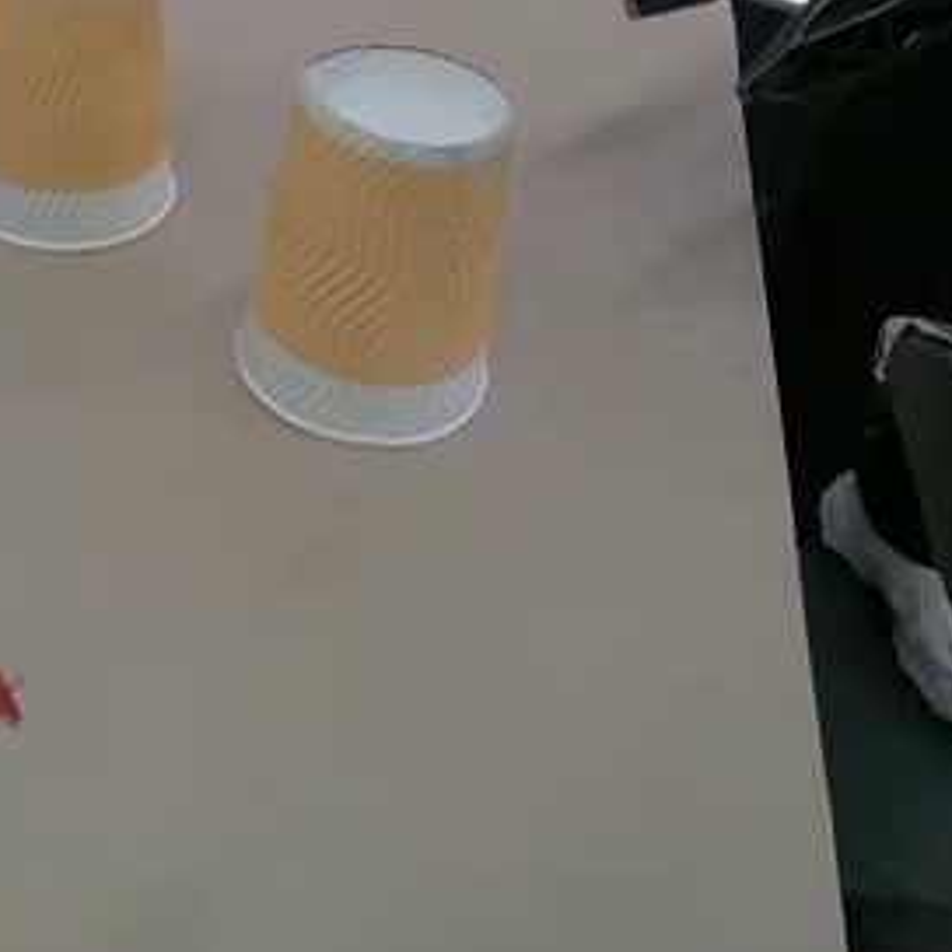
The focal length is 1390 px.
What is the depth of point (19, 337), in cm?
37.1
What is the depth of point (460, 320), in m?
0.349
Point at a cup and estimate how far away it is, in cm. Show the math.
Pixel: (362, 344)
Edges: (353, 441), (396, 51)
Size in the image = √((396 − 353)² + (441 − 51)²) = 392 px
Real size ≈ 10.0 cm
Depth = focal length × real size / size in the image = 1390 × 10.0 / 392 = 35.5 cm
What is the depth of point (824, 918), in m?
0.261
